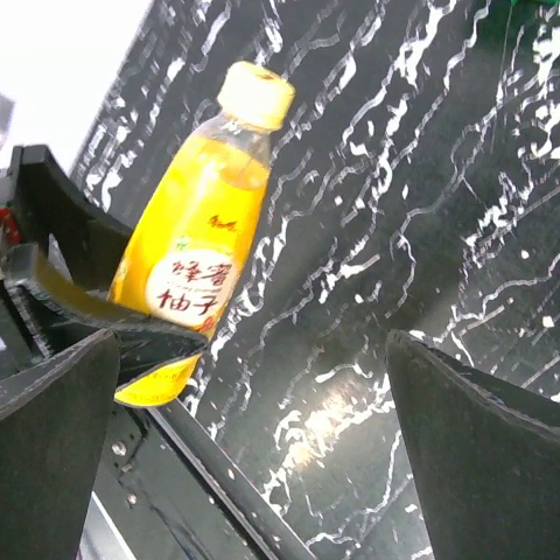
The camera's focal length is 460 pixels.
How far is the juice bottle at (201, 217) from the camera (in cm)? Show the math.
Actual size ≈ 13.5 cm
Endpoints: (159, 317), (265, 69)
Size in the image = √((265 - 159)² + (317 - 69)²) = 270 px
Depth = focal length · actual size / size in the image = 460 · 13.5 / 270 = 23.0 cm
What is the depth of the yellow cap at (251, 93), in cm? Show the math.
Actual size ≈ 3.1 cm
Endpoints: (224, 82), (288, 109)
Size in the image = √((288 - 224)² + (109 - 82)²) = 69 px
Depth = focal length · actual size / size in the image = 460 · 3.1 / 69 = 20.7 cm
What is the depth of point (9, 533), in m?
0.083
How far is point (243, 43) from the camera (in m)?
0.501
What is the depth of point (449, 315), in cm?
34.2
